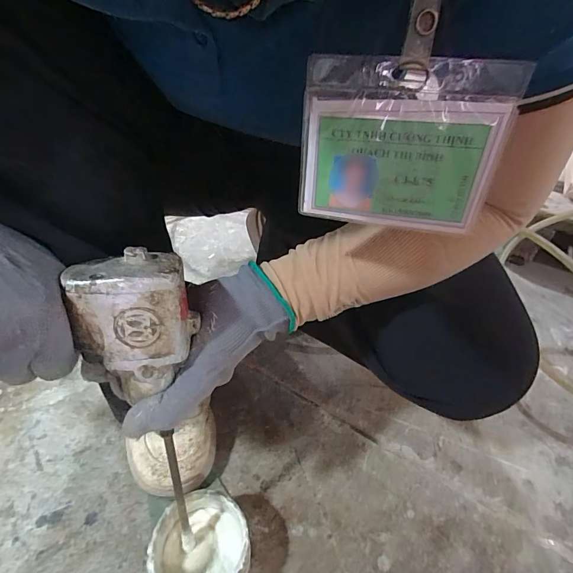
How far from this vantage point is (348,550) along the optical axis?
33.9 cm

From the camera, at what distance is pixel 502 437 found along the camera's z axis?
43.2cm

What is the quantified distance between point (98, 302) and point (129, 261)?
0.029 metres

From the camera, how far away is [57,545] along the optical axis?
0.334 meters

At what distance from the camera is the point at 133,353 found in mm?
214

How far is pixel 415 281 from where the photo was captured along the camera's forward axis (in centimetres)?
26.5

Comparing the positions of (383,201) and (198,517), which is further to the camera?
(198,517)

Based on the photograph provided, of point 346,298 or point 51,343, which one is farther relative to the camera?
point 346,298

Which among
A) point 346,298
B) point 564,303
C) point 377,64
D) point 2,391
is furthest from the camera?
point 564,303

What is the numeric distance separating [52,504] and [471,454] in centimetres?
46.1

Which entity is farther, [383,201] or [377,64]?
[383,201]

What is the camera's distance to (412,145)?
0.593ft

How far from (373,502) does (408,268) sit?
268 millimetres

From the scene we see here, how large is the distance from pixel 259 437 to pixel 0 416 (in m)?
0.319

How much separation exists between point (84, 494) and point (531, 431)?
1.718 feet

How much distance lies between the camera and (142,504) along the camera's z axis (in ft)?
1.188

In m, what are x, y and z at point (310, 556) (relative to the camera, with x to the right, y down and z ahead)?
(0.023, 0.257, 0.335)

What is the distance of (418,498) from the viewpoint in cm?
37.6

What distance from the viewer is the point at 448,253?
0.251 meters

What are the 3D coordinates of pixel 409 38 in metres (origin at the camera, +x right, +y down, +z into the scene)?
(0.054, -0.109, 0.154)

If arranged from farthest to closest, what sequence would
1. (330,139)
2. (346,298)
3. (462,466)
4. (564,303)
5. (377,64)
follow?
1. (564,303)
2. (462,466)
3. (346,298)
4. (330,139)
5. (377,64)

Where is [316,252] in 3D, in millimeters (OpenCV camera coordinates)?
(23, -26, 265)

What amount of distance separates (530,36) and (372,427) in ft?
1.303
